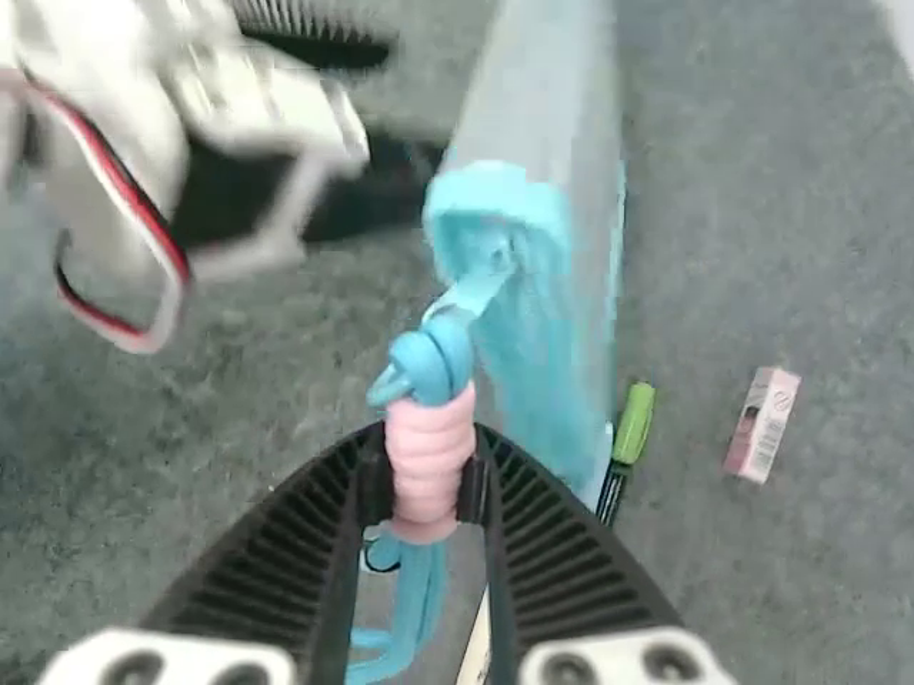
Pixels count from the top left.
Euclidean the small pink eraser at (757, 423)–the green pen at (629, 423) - 7 cm
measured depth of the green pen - 32 cm
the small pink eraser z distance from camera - 34 cm
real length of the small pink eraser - 6 cm
